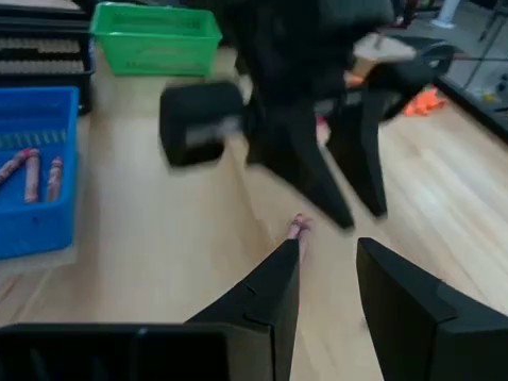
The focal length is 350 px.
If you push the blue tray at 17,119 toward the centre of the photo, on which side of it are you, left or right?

Left

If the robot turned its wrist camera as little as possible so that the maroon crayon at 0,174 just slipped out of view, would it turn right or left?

Right

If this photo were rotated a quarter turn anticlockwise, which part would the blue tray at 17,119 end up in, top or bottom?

Bottom

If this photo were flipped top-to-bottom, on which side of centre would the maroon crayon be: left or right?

Left

